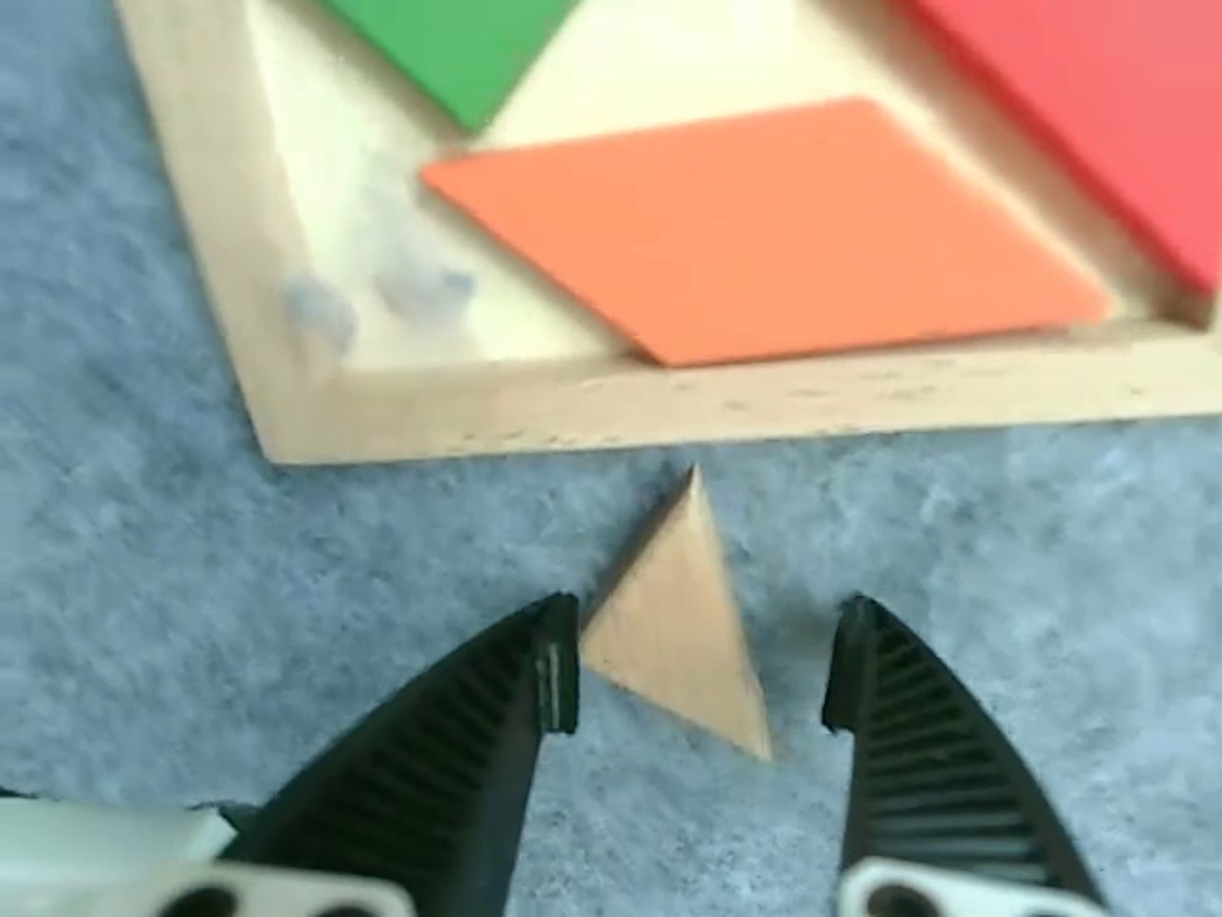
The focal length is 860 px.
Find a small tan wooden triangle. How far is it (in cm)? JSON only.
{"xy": [678, 637], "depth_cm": 12.0}
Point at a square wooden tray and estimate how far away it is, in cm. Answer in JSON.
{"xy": [764, 400], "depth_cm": 10.0}
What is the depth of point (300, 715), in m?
0.142
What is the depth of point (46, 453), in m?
0.122
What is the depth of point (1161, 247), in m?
0.090
